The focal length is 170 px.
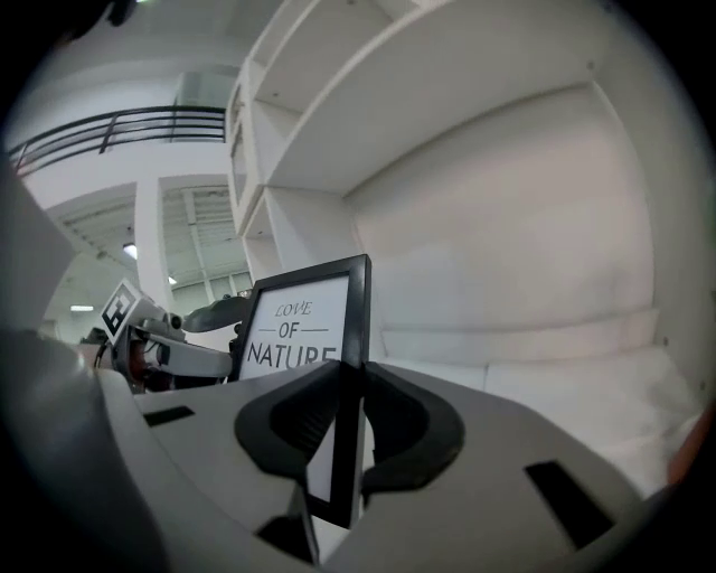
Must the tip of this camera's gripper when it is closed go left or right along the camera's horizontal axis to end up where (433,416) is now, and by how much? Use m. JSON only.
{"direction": "right", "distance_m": 0.036}

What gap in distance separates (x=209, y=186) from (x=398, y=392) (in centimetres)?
240.5

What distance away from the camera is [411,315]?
438 mm

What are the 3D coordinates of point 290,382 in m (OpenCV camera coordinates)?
(-0.033, 0.050, 0.074)

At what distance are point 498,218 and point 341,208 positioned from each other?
15.31 inches

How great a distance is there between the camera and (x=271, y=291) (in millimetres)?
159

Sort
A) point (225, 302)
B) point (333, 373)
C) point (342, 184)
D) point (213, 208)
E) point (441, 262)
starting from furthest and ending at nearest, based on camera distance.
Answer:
1. point (213, 208)
2. point (225, 302)
3. point (342, 184)
4. point (441, 262)
5. point (333, 373)

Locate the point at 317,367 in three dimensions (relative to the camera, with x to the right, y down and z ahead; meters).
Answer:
(-0.024, 0.052, 0.096)

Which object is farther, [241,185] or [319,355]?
[241,185]

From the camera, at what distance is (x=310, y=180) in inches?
13.91

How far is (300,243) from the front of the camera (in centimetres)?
35.5

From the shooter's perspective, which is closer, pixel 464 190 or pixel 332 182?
pixel 464 190

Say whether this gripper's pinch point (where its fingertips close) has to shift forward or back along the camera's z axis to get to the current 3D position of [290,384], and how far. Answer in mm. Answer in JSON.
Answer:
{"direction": "back", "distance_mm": 34}

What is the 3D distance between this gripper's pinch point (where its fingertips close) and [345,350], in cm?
0.9

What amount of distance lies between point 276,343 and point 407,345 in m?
0.398

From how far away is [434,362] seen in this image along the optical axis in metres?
0.392

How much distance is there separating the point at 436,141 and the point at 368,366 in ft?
1.447

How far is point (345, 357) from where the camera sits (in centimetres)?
11.2

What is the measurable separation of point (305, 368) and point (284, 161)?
0.339 m

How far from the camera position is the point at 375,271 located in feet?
1.618

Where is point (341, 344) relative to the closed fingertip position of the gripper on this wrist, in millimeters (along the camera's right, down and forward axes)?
(-3, -8, 11)

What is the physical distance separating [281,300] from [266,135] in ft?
1.468

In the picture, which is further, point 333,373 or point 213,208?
point 213,208

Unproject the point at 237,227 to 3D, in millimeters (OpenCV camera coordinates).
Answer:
(-403, -187, 495)

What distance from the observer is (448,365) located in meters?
0.361

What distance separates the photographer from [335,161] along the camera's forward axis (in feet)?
1.017

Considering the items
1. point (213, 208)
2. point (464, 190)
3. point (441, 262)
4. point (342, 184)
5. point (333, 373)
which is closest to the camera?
point (333, 373)
